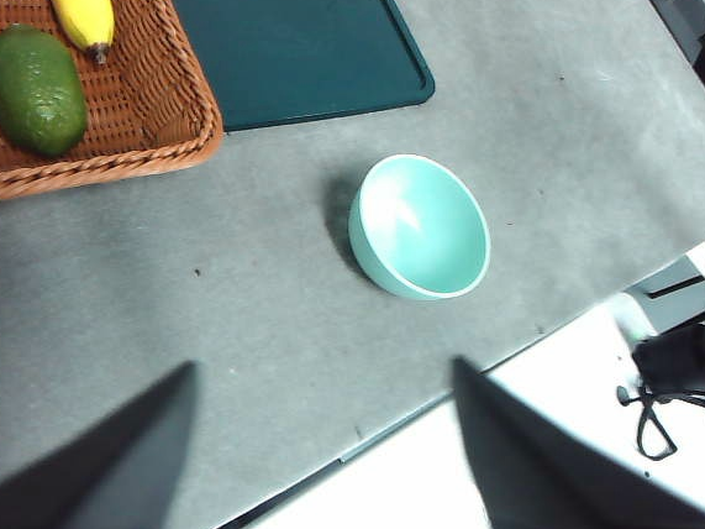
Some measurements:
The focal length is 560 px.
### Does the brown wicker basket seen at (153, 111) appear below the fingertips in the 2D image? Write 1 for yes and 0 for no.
0.

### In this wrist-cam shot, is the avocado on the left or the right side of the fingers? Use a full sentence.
To bring the tool in line with the avocado, nudge it left.

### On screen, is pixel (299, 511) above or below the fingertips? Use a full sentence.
Pixel (299, 511) appears below the fingertips in the photo.

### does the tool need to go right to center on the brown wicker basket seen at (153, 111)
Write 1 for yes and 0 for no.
0

